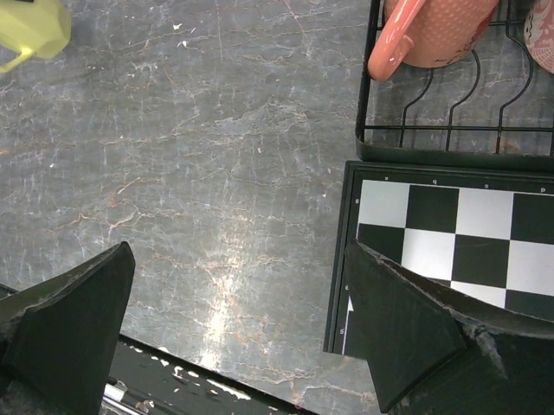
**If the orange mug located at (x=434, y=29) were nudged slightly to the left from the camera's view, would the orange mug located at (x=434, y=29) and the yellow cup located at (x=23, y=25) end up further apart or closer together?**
closer together

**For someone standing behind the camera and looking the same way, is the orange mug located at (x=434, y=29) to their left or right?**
right

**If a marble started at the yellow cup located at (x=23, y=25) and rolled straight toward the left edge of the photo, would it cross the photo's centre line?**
no

